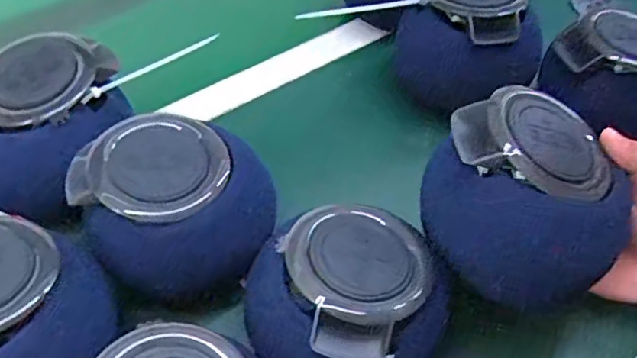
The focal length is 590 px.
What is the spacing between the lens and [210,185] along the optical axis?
1.373 ft

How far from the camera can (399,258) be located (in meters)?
0.365

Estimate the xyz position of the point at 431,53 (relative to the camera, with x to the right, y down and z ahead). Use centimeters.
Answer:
(10.5, -11.7, 55.0)

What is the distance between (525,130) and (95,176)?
27.6cm

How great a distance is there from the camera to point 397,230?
1.260ft

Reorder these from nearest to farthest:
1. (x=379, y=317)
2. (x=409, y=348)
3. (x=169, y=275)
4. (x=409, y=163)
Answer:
(x=379, y=317) < (x=409, y=348) < (x=169, y=275) < (x=409, y=163)

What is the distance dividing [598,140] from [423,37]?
220mm

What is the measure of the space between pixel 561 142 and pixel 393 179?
250 millimetres

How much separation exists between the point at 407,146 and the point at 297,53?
185mm

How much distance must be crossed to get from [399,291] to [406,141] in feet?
0.898

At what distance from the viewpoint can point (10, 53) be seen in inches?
18.29

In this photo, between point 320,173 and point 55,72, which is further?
point 320,173

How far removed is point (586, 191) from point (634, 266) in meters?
0.102

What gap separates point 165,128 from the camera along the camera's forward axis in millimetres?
429

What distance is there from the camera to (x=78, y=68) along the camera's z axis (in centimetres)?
47.0

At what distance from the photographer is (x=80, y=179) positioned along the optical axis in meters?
0.401

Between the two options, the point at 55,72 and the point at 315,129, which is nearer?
the point at 55,72

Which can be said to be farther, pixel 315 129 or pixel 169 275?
pixel 315 129

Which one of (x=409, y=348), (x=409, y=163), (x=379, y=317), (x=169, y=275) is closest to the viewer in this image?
(x=379, y=317)

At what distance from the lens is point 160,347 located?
326mm

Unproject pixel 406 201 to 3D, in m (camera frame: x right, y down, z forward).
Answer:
(0.091, 0.023, 0.603)

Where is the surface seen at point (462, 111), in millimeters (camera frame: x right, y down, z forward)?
(90, -42, 366)

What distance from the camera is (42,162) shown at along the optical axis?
447 millimetres
